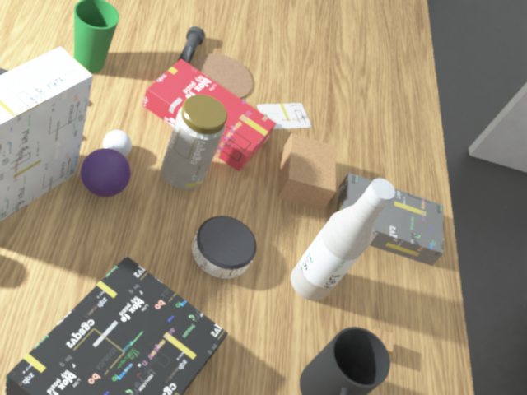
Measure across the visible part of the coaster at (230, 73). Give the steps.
True span ≈ 9.8 cm
Edge pixels: (203, 56), (250, 87)
Span in pixels = √((250 − 203)² + (87 − 56)²) = 56 px
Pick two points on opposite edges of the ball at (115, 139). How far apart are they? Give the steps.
True span ≈ 3.8 cm
Edge pixels: (106, 136), (131, 146)
Span in pixels = √((131 − 106)² + (146 − 136)²) = 27 px
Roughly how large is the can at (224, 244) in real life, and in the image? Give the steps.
True span ≈ 8.8 cm
Edge pixels: (210, 275), (237, 219)
Span in pixels = √((237 − 210)² + (275 − 219)²) = 62 px
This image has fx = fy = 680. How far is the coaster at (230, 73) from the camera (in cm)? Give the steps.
Distance = focal length × true span ÷ span in pixels = 680 × 9.8 ÷ 56 = 119.0 cm
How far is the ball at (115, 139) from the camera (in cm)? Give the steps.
Distance = focal length × true span ÷ span in pixels = 680 × 3.8 ÷ 27 = 95.7 cm
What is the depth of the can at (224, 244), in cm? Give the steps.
Distance = focal length × true span ÷ span in pixels = 680 × 8.8 ÷ 62 = 96.5 cm
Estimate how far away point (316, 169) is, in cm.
102.1
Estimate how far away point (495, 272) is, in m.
2.132
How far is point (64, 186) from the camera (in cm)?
92.5
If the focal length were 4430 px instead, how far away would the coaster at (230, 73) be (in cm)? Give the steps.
Distance = focal length × true span ÷ span in pixels = 4430 × 9.8 ÷ 56 = 775.2 cm
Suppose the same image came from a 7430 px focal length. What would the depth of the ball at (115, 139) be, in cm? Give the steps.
Distance = focal length × true span ÷ span in pixels = 7430 × 3.8 ÷ 27 = 1045.7 cm
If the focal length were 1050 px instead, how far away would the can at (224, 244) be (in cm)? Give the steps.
Distance = focal length × true span ÷ span in pixels = 1050 × 8.8 ÷ 62 = 149.0 cm
